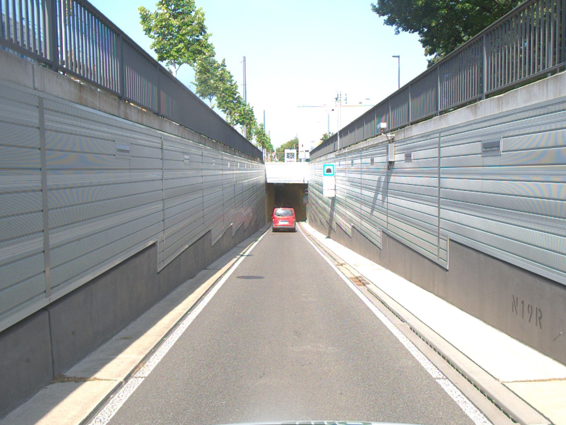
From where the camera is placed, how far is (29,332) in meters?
4.62

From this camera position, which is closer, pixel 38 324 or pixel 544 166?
pixel 38 324

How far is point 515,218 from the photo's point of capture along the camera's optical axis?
6.82 metres

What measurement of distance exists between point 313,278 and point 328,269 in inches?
73.6

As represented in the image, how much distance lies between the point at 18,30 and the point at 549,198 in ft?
17.6

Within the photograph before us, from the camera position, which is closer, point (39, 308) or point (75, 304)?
point (39, 308)

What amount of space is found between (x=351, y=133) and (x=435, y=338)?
1824 centimetres

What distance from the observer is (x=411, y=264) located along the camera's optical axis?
12.4 meters

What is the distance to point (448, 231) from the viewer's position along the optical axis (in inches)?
381

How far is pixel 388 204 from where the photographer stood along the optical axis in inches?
595

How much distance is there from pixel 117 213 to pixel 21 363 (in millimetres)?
2864

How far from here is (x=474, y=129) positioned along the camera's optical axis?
8.27 metres

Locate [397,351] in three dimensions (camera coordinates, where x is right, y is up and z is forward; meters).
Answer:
(1.29, -1.50, 6.45)

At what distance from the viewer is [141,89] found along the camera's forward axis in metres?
9.43

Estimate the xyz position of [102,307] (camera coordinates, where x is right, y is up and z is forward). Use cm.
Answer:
(-203, -102, 647)

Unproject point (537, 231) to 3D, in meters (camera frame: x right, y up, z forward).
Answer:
(2.82, -0.20, 6.27)

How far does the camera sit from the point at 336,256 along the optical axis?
19739mm

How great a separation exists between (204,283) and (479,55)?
691 cm

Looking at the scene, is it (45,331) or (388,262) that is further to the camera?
(388,262)

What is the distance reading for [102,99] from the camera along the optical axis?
6.76m

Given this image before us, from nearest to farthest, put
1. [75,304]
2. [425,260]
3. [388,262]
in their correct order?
1. [75,304]
2. [425,260]
3. [388,262]

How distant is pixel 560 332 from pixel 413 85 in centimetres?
820

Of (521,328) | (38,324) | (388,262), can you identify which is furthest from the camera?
(388,262)
